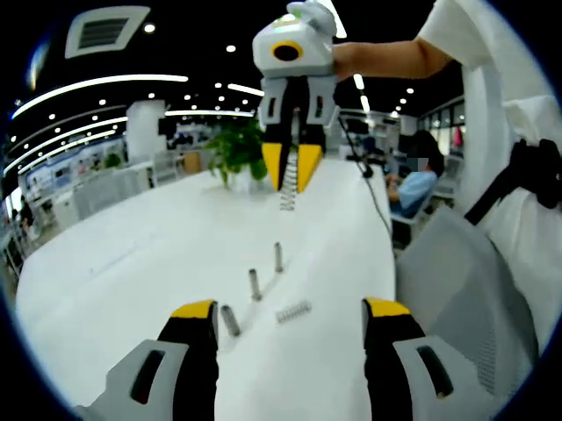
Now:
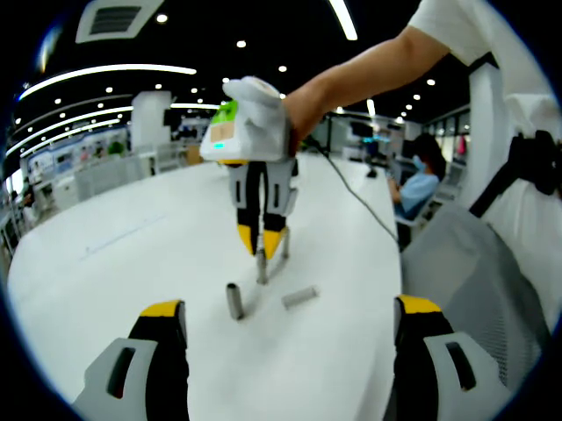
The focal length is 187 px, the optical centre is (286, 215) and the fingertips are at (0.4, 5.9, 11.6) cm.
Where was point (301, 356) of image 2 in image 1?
[293, 370]
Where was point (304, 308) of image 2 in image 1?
[296, 323]
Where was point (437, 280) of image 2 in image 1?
[431, 290]
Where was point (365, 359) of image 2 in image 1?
[354, 372]
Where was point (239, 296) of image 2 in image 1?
[232, 315]
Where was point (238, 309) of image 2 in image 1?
[234, 326]
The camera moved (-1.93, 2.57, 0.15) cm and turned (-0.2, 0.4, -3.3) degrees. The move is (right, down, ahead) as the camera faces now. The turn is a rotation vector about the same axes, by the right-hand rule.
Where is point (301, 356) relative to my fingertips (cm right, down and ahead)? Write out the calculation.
Match in image 1: (293, 370)
Lens distortion: too large to triangulate
Depth ≈ 16.0 cm
Right of the camera ≈ 1.6 cm
Down from the camera ≈ 15.4 cm
From the fingertips = (right, down, depth) - fingertips = (1.6, 15.4, 16.0) - (0.4, 5.9, 11.6) = (1.2, 9.5, 4.4) cm
Between the fingers? no
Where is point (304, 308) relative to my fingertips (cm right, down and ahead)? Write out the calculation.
Match in image 1: (296, 323)
Lens distortion: large, but it has little effect on this depth
Corrected for the turn = (296, 323) rotated by (0.2, -0.4, 3.3) degrees = (288, 322)
Disparity in x = 288 - 304 = -16 px
Pixels from centre = 288 - 286 = 2 px
Depth = (focal length × move right - pixels from centre × move ahead) / disparity = (187 × (-1.93) - 2 × 0.15) / (-16) = (-360.91 - 0.3) / (-16) = -361.21 / (-16) = 22.6 cm
Right of the camera ≈ 2.3 cm
Down from the camera ≈ 12.4 cm
From the fingertips = (right, down, depth) - fingertips = (2.3, 12.4, 22.6) - (0.4, 5.9, 11.6) = (1.9, 6.5, 11.0) cm
Between the fingers? no
